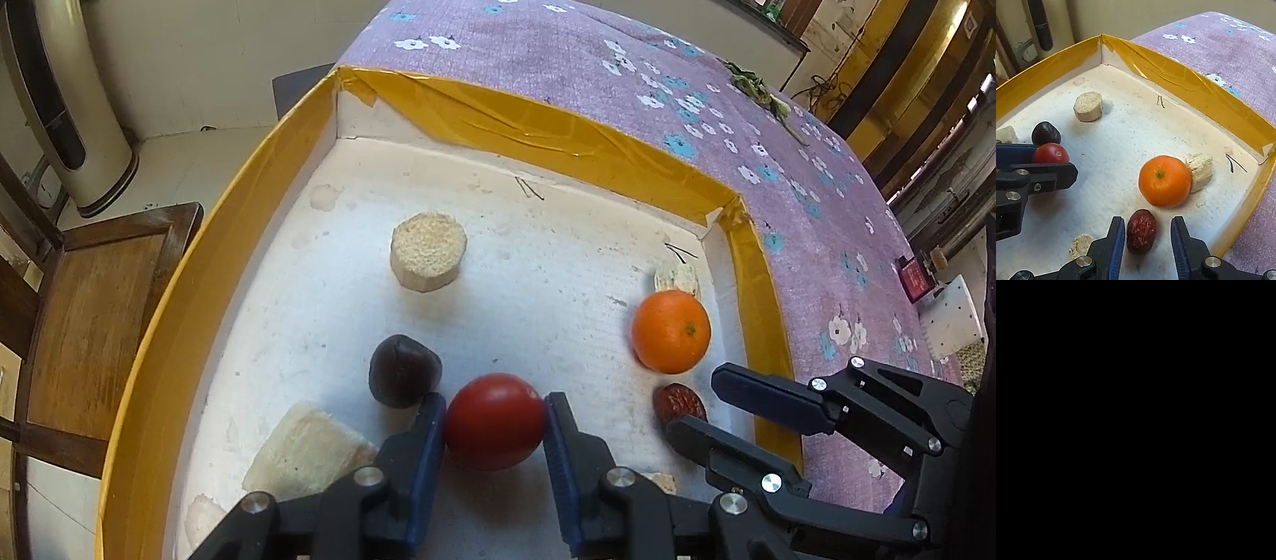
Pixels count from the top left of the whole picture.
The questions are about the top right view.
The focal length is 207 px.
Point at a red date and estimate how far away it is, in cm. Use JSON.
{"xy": [1141, 231], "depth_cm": 12.2}
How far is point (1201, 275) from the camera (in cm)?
7.4
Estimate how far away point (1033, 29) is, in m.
1.214
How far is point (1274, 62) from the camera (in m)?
0.264
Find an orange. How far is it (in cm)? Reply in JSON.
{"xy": [1164, 180], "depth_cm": 12.6}
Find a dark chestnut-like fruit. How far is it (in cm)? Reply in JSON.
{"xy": [1045, 133], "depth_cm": 15.4}
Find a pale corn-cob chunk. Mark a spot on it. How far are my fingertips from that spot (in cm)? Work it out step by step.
Where the fingertips would meet: pixel (1145, 226), depth ≈ 12.9 cm
Pale corn-cob chunk: pixel (1199, 167), depth ≈ 13.8 cm
Forward = object depth - fingertip depth = 13.8 - 12.9 = 0.9 cm
Right of the fingertips ≈ 3.6 cm
Down from the fingertips ≈ -3.8 cm
Total distance = √(forward² + right² + down²) = √(0.9² + 3.6² + (-3.8)²) = 5.3 cm
